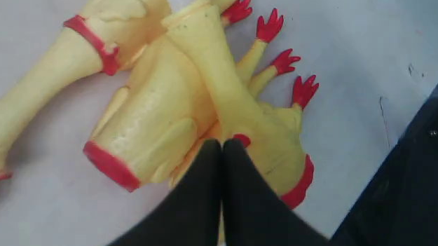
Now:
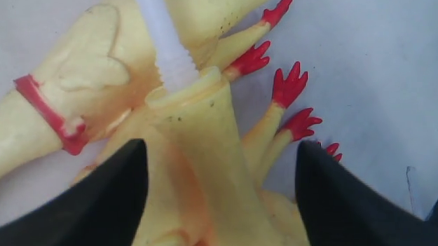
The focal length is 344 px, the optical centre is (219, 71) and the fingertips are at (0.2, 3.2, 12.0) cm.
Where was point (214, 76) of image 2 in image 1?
out of view
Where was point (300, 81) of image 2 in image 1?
[278, 23]
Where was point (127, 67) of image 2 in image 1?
[145, 4]
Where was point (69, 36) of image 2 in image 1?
out of view
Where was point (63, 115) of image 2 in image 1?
[103, 40]
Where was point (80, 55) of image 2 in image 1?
out of view
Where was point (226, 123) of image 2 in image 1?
[217, 30]
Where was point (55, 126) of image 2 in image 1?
[98, 48]
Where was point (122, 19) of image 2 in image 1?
out of view
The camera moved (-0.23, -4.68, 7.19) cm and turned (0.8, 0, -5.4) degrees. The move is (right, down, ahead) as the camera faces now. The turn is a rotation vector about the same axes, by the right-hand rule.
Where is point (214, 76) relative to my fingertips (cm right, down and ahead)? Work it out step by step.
Same point in image 1: out of view, so can't triangulate
Depth ≈ 15.3 cm
Right of the camera = (x - centre x) · depth / focal length = (214 - 219) · 15.3 / 344 = -0.2 cm
Down from the camera = (y - centre y) · depth / focal length = (76 - 71) · 15.3 / 344 = 0.2 cm
Offset = (right, down, depth) - fingertips = (-0.2, 0.2, 15.3) - (0.2, 3.2, 12.0) = (-0.4, -3.0, 3.3) cm
Between the fingers? no
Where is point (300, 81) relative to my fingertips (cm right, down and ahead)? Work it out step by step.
Same point in image 1: (278, 23)
Lens distortion: small
Without the rotation = (278, 23) rotated by (-0.8, 0, 5.4) degrees = (282, 34)
Disparity in y = 34 - 81 = -47 px
Pixels from centre = 34 - 71 = -37 px
Depth = (focal length · move down - pixels from centre · move ahead) / disparity = (344 · (-4.68) - (-37) · 7.19) / (-47) = (-1609.92 - (-266.03)) / (-47) = -1343.89 / (-47) = 28.6 cm
Right of the camera = (x - centre x) · depth / focal length = (300 - 219) · 28.6 / 344 = 6.7 cm
Down from the camera = (y - centre y) · depth / focal length = (81 - 71) · 28.6 / 344 = 0.8 cm
Offset = (right, down, depth) - fingertips = (6.7, 0.8, 28.6) - (0.2, 3.2, 12.0) = (6.5, -2.4, 16.6) cm
Between the fingers? no
